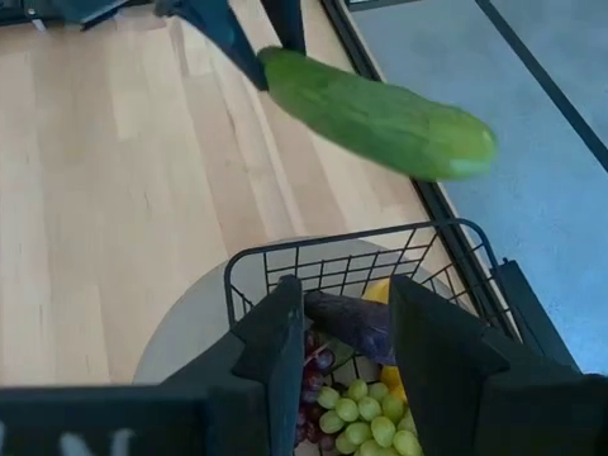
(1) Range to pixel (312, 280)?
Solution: It's about 0.452 m away.
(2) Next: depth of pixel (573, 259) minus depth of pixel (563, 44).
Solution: Around -0.451 m, I think.
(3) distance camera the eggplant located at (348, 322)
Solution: It's about 0.337 m away.
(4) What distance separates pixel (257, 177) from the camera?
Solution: Close to 0.509 m.
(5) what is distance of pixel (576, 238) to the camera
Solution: Around 1.343 m.
